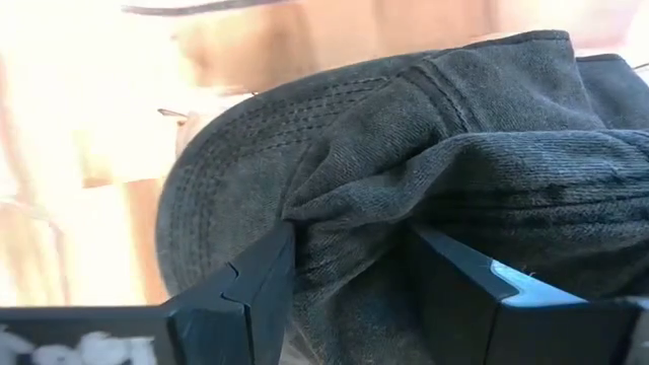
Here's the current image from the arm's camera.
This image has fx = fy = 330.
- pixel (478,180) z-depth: 8.7 cm
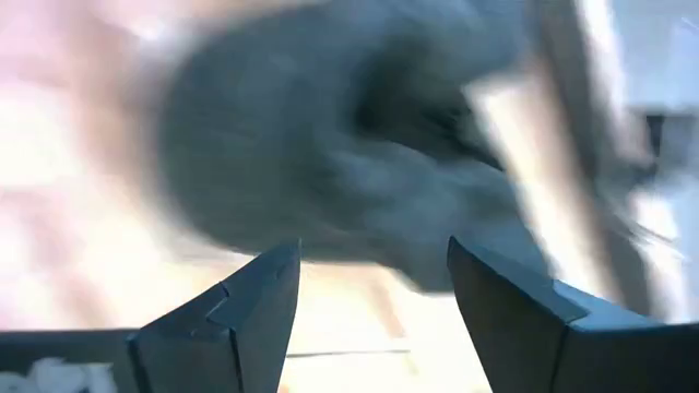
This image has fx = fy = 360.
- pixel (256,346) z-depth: 6.7 cm
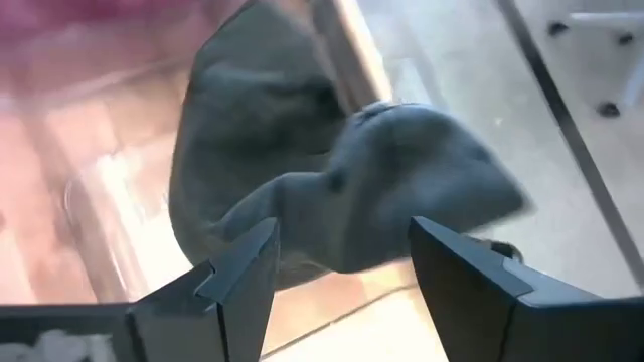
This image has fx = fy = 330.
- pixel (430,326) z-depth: 27.0 cm
